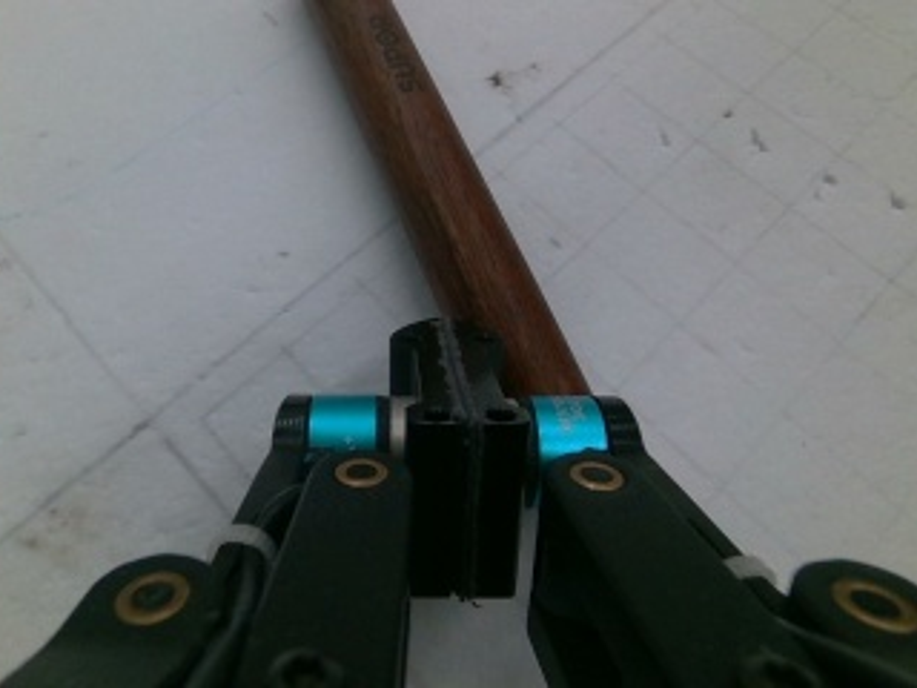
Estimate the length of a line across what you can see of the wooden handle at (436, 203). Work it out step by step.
Physical span ≈ 1.3 cm
Edges: (408, 218), (481, 180)
Span in the image = √((481 - 408)² + (218 - 180)²) = 82 px
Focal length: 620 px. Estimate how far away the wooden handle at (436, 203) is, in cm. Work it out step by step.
Distance from the camera = focal length × physical span / span in the image = 620 × 1.3 / 82 = 9.8 cm
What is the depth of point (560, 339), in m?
0.09
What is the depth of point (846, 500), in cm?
10.7
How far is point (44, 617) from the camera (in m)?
0.10
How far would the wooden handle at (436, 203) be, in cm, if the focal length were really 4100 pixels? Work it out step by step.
Distance from the camera = focal length × physical span / span in the image = 4100 × 1.3 / 82 = 65.0 cm
